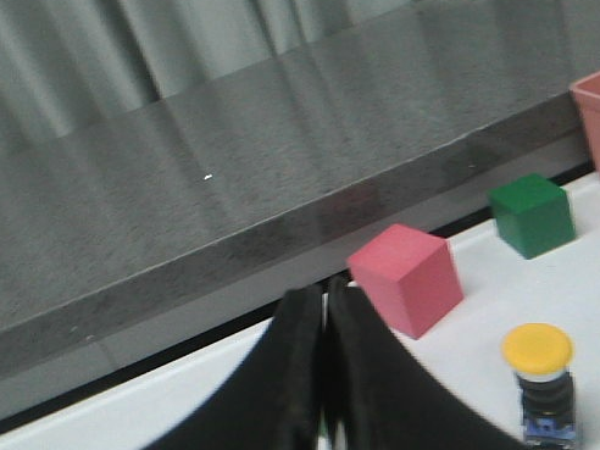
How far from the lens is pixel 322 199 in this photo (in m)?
0.520

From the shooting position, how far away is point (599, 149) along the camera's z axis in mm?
536

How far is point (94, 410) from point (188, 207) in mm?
197

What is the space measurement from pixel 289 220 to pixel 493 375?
0.677ft

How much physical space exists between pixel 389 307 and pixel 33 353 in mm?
298

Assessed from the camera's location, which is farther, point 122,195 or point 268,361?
point 122,195

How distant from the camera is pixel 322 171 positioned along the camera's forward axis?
566 millimetres

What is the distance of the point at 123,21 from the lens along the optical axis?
104.0 centimetres

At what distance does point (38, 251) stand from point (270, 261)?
253 mm

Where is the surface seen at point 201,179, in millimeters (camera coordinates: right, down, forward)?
(-107, -49, 653)

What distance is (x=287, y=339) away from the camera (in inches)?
3.86

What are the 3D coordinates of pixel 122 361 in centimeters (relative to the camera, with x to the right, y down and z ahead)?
(-15.7, 12.1, 55.0)

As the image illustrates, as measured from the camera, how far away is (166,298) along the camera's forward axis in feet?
1.725

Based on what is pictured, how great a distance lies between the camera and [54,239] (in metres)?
0.639

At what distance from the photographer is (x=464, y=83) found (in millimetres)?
649

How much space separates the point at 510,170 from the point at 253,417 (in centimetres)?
53.5

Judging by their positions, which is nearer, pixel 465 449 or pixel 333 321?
pixel 465 449

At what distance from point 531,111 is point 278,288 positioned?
0.284 meters

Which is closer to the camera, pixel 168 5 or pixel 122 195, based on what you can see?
pixel 122 195

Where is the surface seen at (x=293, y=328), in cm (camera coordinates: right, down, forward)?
(-0.1, 1.7, 10.2)

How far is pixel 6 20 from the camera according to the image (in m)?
0.971

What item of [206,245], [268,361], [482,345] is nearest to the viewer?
[268,361]

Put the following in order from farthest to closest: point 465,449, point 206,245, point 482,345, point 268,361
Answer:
point 206,245 > point 482,345 > point 268,361 > point 465,449
